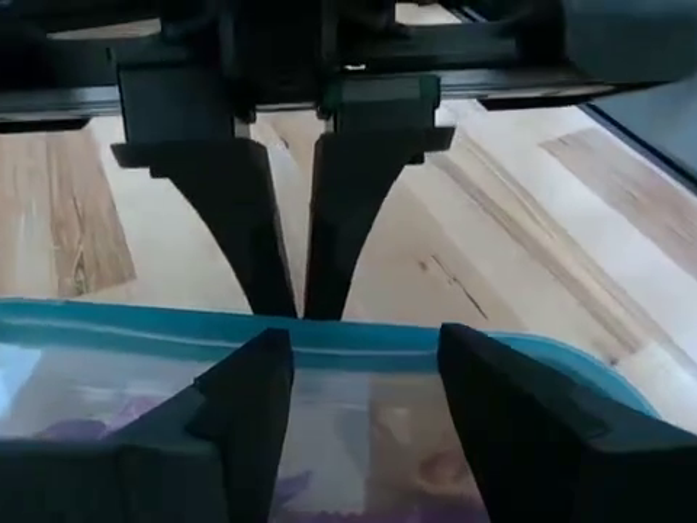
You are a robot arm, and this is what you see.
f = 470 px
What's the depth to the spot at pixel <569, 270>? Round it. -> 18 cm
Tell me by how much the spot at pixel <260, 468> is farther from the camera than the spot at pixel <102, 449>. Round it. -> 4 cm
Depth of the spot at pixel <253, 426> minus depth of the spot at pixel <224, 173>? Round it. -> -3 cm
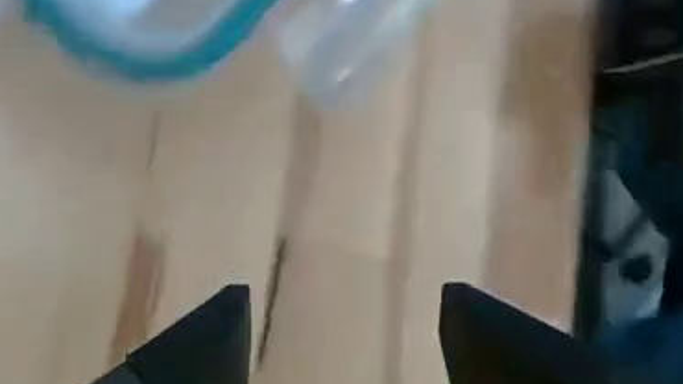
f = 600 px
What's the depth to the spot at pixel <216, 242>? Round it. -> 17 cm
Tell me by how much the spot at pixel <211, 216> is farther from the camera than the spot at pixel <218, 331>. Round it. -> 9 cm
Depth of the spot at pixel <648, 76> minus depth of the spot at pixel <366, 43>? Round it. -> 5 cm
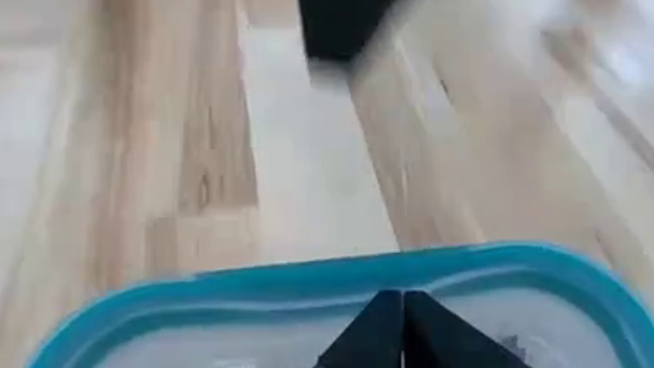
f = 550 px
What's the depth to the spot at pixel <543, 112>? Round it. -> 22 cm
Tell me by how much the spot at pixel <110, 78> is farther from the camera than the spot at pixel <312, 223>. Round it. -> 5 cm
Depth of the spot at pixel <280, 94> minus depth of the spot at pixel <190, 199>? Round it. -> 3 cm
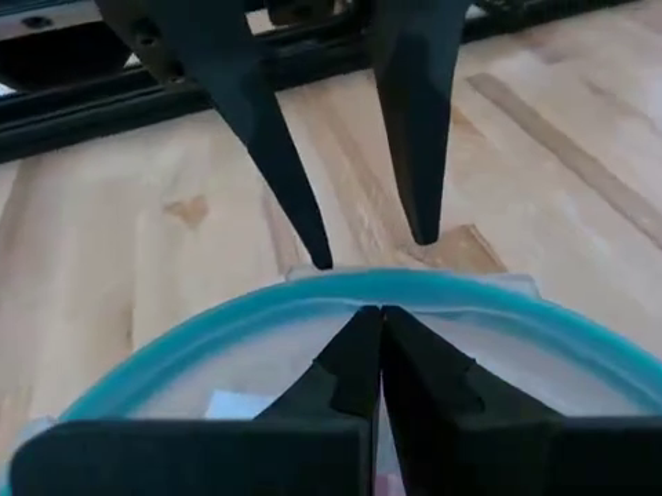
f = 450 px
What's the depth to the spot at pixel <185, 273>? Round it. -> 16 cm
